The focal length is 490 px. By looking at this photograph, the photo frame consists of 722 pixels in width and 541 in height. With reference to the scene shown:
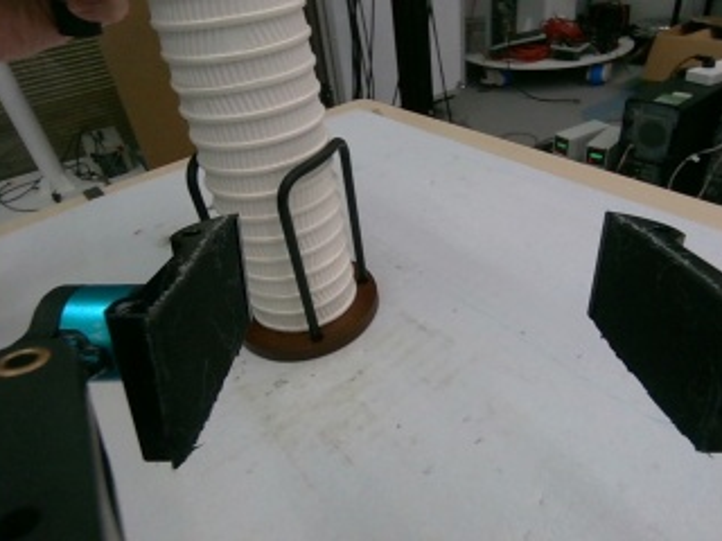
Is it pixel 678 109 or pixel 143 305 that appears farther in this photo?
pixel 678 109

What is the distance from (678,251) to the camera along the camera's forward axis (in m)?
0.082

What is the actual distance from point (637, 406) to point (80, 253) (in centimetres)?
48.8

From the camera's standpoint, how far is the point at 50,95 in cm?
220.5

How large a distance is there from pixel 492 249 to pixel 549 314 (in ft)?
0.285

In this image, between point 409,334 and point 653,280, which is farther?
point 409,334

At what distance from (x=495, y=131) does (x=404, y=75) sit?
979mm

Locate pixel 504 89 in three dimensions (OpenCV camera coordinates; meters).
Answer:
(0.826, -1.045, 2.778)

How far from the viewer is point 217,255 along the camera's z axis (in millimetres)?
93

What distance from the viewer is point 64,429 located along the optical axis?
0.183 ft

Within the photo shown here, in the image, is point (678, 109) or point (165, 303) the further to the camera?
point (678, 109)

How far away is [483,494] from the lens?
23.4cm

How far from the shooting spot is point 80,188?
200.6 cm

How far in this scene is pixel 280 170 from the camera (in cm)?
26.7

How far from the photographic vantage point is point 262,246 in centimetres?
29.1

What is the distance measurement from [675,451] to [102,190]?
0.636m

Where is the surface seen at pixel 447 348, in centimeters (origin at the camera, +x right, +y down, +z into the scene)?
(5.6, 5.0, 31.5)

